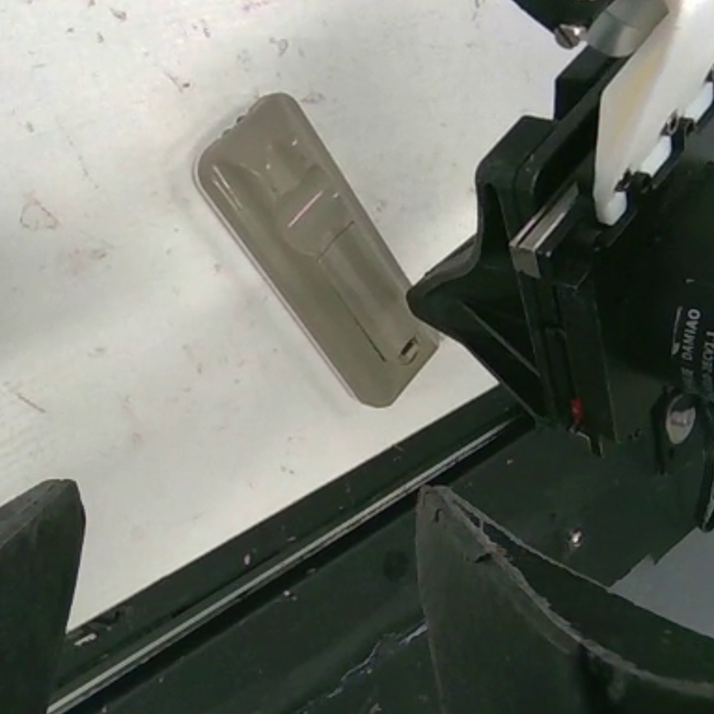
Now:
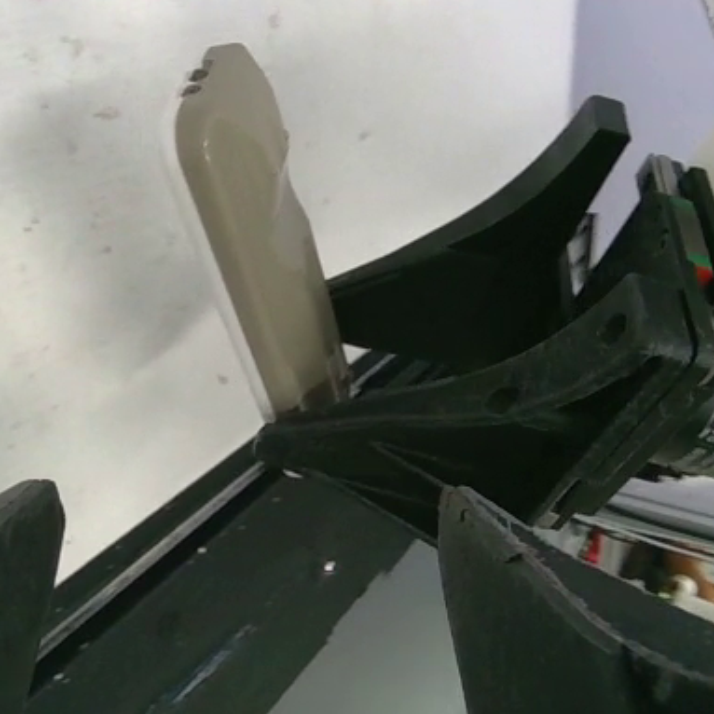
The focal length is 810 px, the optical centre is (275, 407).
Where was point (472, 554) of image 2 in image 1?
on the gripper
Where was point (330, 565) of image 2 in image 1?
[576, 537]
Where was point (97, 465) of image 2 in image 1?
[317, 406]
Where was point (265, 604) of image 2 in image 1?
hidden
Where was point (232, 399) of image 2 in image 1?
[452, 357]
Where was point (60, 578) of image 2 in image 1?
[285, 503]
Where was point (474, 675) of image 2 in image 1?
on the gripper
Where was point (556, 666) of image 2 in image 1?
on the gripper
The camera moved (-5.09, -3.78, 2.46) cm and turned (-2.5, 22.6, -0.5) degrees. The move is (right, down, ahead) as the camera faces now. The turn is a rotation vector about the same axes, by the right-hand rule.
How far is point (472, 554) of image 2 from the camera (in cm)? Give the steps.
Match in image 1: it moves with the camera, so can't triangulate
Depth by eye ≈ 12.3 cm
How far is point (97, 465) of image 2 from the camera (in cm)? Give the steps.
Match in image 1: (317, 406)
Lens distortion: small
Without the rotation = (317, 406) rotated by (2.5, -22.6, 0.5) degrees = (-14, 368)
Disparity in x = -14 - 97 = -111 px
Pixels from centre = -14 - 275 = -289 px
Depth = (focal length · move right - pixels from centre · move ahead) / disparity = (810 · (-5.09) - (-289) · 2.46) / (-111) = (-4122.9 - (-710.94)) / (-111) = -3411.96 / (-111) = 30.7 cm
